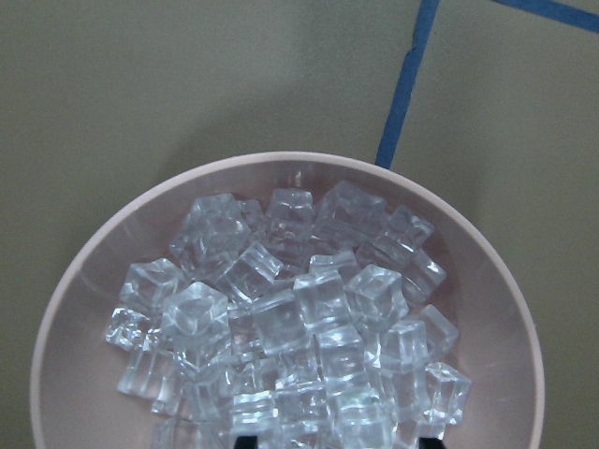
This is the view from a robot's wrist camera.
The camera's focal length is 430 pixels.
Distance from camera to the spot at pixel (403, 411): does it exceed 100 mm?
yes
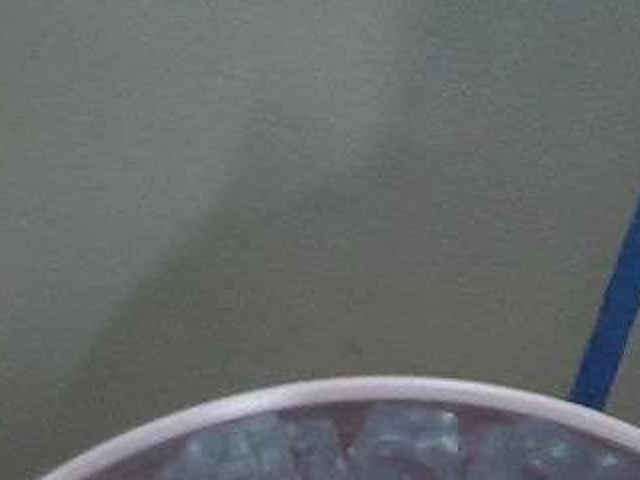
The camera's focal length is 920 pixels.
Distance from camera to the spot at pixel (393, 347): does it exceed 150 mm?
yes
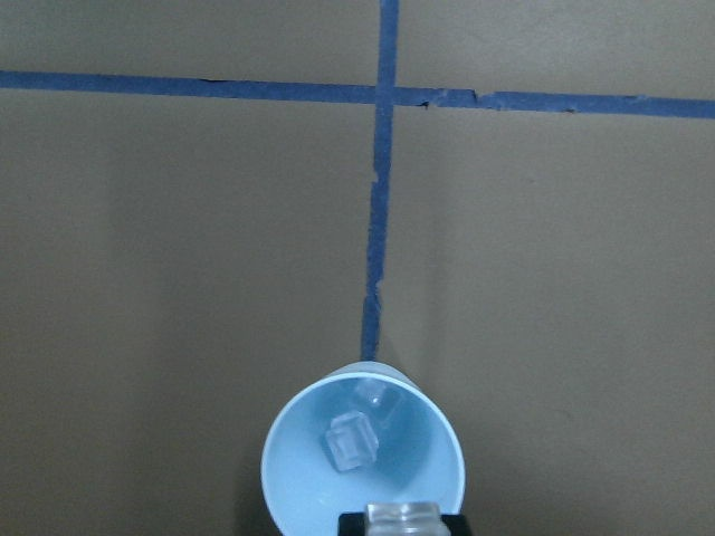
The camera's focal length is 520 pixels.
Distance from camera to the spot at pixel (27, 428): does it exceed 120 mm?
yes
